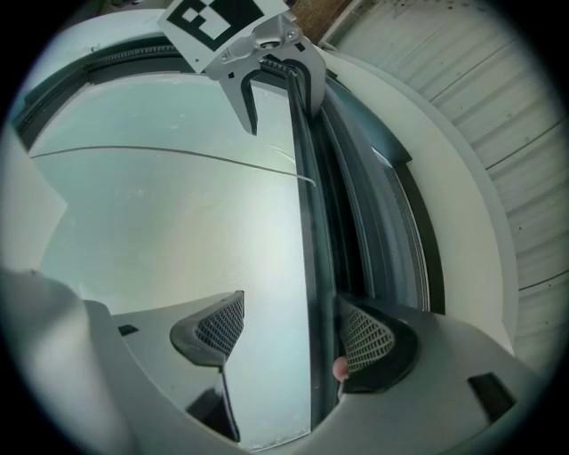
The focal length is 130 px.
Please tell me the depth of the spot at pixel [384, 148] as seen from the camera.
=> About 518 mm.
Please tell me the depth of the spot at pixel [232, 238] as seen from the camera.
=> About 153 mm.
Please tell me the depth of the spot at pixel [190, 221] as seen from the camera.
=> About 145 mm.
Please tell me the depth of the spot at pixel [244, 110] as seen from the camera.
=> About 135 mm.
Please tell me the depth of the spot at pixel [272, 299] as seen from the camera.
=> About 143 mm.
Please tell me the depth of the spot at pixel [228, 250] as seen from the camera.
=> About 149 mm.
